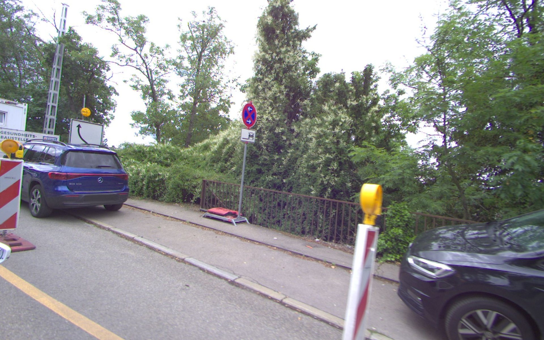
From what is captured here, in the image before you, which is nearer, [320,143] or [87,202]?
[87,202]

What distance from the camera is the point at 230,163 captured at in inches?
441

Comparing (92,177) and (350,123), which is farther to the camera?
(350,123)

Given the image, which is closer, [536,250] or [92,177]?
[536,250]

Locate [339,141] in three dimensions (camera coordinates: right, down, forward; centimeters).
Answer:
(199, -106, 845)

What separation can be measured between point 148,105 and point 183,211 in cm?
1185

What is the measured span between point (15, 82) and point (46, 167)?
17.3m

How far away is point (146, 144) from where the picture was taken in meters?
11.7

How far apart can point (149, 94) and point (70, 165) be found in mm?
12203

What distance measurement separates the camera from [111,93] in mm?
21047

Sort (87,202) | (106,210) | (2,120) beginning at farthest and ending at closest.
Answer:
(2,120), (106,210), (87,202)

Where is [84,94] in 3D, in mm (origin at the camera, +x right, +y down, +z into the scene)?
(-11443, -4840, 16910)

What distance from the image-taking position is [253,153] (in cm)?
996

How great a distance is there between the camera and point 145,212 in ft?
25.4

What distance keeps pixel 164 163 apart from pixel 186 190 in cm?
188

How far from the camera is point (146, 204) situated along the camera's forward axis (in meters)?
8.75

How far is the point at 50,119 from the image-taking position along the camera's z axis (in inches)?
600

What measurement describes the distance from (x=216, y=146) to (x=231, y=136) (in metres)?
0.79

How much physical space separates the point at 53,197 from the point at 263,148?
20.7ft

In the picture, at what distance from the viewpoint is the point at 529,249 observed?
2540 millimetres

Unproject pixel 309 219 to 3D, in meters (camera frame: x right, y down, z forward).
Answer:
(1.05, 1.16, 8.09)

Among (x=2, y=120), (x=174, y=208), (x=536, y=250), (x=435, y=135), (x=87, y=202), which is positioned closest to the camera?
(x=536, y=250)

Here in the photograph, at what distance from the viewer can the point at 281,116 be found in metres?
9.96
